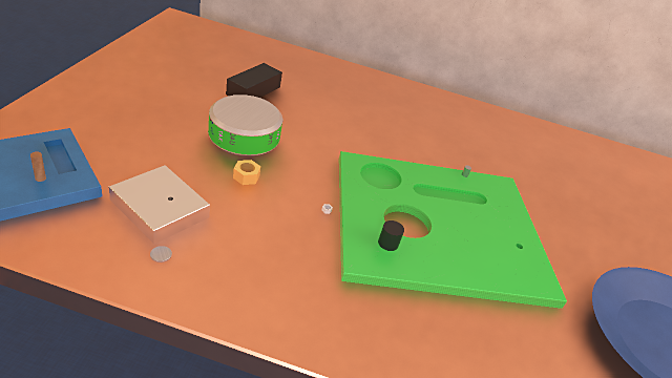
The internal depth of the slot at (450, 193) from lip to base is 0.005 metres.
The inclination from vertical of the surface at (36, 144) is 90 degrees.
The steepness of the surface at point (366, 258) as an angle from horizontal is 0 degrees.
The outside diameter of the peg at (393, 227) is 0.021 metres.
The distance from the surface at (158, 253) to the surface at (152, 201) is 0.055 metres.
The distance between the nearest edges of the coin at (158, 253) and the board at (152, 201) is 0.005 metres.
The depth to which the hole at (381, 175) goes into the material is 0.007 metres.
